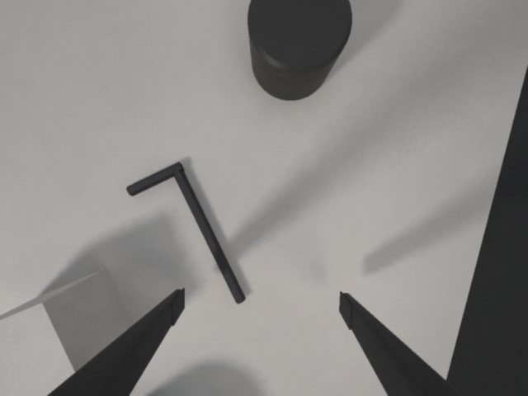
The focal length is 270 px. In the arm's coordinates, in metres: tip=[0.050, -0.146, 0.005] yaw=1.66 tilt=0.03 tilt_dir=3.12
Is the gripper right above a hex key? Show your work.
Hex key: pixel (199, 218)
Going straight down, the gripper lands at: (262, 286)
Offset right in the picture ≈ -0.030 m
Offset up in the picture ≈ 0.034 m
Picture right, in the arm's axes = (cos(yaw), sin(yaw)) = (cos(1.66), sin(1.66)) = (-0.089, 0.996)
Picture up, in the arm's axes = (-sin(yaw), cos(yaw)) = (-0.996, -0.089)
Move = offset right × picture right + offset up × picture up = -0.030 × (-0.089, 0.996) + 0.034 × (-0.996, -0.089) = (-0.031, -0.033) m
New position = tip + move = (0.050, -0.146) + (-0.031, -0.033) = (0.019, -0.179) m
Length of the move = √((-0.031)² + (-0.033)²) = 0.045 m
Lined up (within 0.02 m)? 0.045 ≥ 0.02, so no
